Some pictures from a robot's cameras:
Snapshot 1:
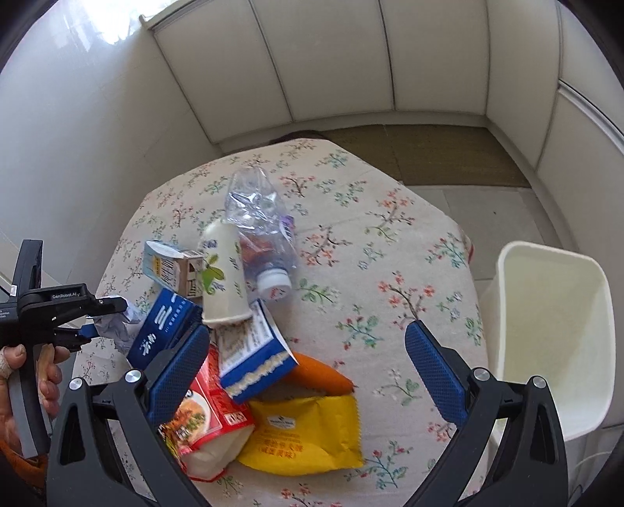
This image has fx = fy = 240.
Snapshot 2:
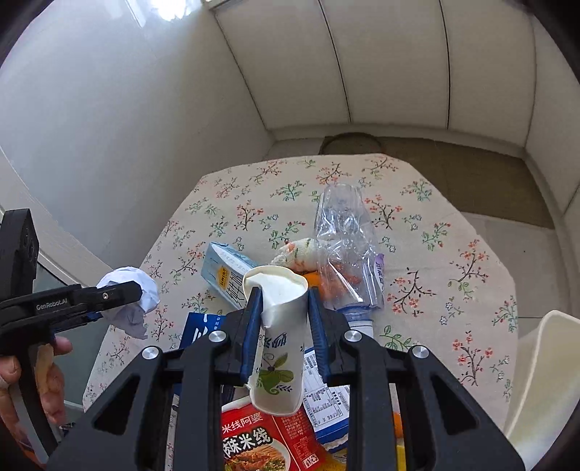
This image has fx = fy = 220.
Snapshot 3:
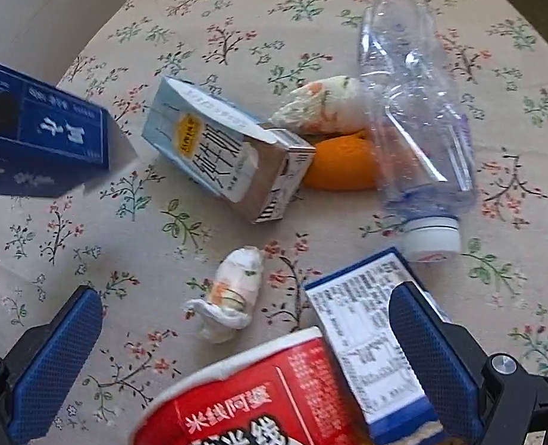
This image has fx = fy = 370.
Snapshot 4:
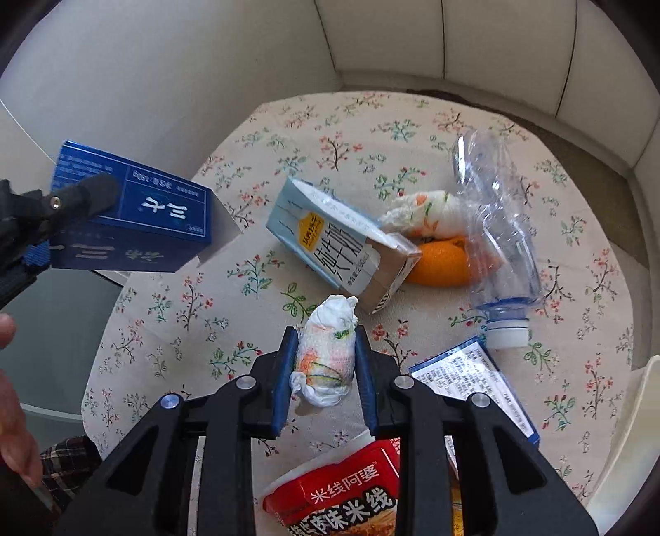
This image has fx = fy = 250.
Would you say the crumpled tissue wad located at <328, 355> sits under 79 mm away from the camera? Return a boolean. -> false
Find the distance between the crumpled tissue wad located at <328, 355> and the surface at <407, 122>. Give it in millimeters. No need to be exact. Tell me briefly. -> Approximately 276 mm.
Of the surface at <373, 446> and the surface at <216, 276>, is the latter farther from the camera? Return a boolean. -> true
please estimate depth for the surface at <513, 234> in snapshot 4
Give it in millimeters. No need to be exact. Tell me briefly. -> 146 mm, roughly.
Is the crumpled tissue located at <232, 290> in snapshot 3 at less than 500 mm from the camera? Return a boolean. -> true
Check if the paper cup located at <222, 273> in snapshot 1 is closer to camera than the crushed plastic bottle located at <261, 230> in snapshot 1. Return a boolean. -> true
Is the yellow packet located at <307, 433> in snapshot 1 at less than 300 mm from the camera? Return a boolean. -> true
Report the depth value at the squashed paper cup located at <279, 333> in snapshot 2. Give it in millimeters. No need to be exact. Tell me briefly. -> Estimated at 103 mm.
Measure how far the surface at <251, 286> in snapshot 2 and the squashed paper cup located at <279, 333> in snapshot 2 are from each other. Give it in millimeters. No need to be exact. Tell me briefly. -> ~31 mm
